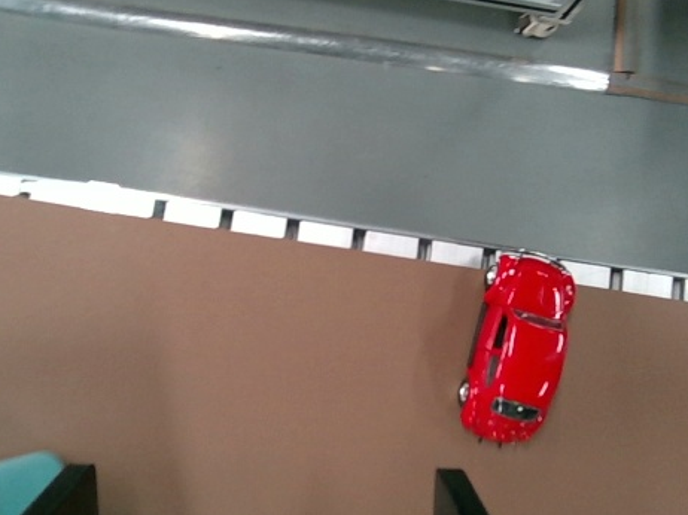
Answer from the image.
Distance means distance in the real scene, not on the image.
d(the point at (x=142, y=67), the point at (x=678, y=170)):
1.083 metres
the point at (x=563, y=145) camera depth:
1.175 metres
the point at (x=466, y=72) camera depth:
1.174 metres
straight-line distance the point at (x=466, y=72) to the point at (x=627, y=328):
0.921 metres
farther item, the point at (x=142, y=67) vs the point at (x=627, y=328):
the point at (x=142, y=67)
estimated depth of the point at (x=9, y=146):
1.063 metres
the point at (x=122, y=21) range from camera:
1.115 metres
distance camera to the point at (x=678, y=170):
1.192 metres
